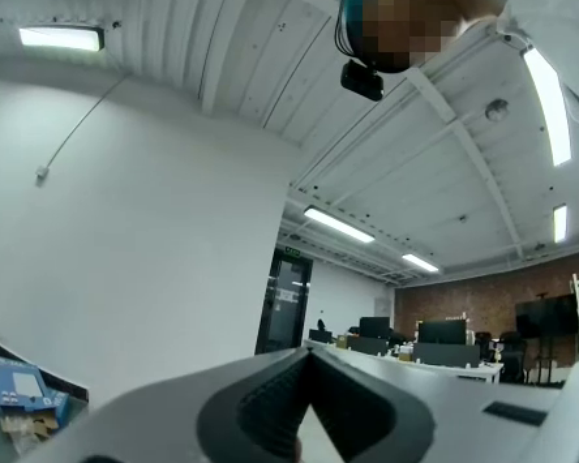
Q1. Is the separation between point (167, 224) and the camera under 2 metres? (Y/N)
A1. Y

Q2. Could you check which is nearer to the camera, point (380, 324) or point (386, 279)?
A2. Of point (380, 324) and point (386, 279), the shallower in depth is point (380, 324).

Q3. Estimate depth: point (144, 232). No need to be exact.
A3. From where the picture was taken, point (144, 232) is about 1.2 metres away.

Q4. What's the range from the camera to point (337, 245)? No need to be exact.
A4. The distance from the camera to point (337, 245) is 3.8 metres.

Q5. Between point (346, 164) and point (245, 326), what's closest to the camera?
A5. The nearer to the camera, of point (346, 164) and point (245, 326), is point (245, 326).

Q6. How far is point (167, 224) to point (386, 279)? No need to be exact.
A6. Measured in 3D, the distance from point (167, 224) to point (386, 279) is 5.2 metres.

